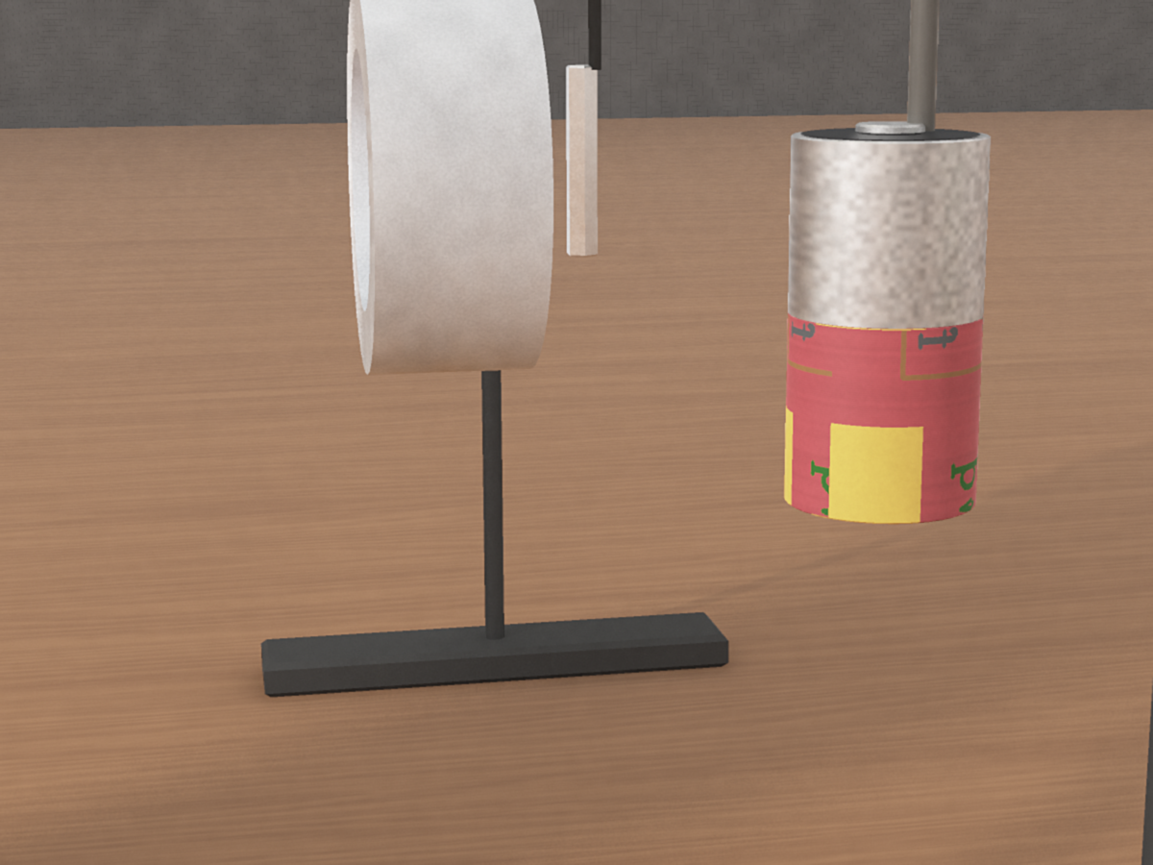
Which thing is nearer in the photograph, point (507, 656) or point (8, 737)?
point (8, 737)

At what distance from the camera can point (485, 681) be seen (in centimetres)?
67.7

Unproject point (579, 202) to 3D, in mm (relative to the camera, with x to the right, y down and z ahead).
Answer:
(1, -55, 477)

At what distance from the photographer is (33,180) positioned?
2.542 m

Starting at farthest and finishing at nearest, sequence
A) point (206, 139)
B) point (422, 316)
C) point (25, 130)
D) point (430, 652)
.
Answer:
point (25, 130) > point (206, 139) > point (430, 652) > point (422, 316)

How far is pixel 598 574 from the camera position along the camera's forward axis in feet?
2.638

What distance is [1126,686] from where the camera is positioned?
0.671 meters

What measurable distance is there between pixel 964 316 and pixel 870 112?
3683 mm

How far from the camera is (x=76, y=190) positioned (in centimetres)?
240.1

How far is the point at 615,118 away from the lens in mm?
3749

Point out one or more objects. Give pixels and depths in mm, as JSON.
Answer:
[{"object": "battery", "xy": [885, 321], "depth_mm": 253}]

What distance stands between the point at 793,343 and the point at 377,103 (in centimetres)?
28.2

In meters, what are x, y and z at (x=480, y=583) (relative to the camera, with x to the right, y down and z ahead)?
(-0.038, 0.061, 0.792)

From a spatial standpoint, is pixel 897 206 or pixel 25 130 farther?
pixel 25 130

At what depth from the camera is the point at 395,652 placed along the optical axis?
0.673 metres

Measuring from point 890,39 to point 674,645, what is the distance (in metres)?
3.301

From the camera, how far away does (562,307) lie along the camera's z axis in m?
1.492

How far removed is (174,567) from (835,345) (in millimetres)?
598
